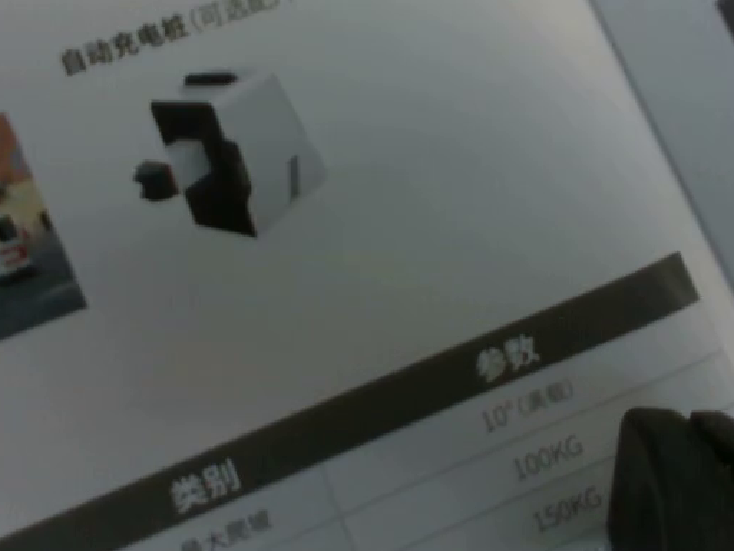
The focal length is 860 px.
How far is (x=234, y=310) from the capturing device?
0.127 metres

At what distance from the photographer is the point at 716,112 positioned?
0.475ft

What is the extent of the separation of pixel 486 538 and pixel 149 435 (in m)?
0.052

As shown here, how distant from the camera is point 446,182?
0.437 feet

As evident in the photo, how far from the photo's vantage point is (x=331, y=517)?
12.7cm

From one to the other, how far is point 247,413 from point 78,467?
25 mm

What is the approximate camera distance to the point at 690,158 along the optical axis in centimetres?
14.3

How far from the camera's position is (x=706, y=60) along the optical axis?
146 mm

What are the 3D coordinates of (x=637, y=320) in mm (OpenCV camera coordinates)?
(42, 7, 136)

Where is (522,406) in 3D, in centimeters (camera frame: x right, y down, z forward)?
(2.4, 2.0, 13.3)

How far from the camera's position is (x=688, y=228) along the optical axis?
141 millimetres

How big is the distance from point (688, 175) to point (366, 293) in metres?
0.057

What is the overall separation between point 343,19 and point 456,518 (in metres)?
0.078

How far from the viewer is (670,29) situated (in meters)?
0.145

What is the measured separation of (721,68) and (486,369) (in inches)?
2.56

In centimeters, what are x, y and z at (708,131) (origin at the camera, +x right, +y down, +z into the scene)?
(5.6, -2.4, 14.4)

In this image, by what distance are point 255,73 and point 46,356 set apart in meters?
0.051

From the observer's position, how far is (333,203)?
0.130 meters
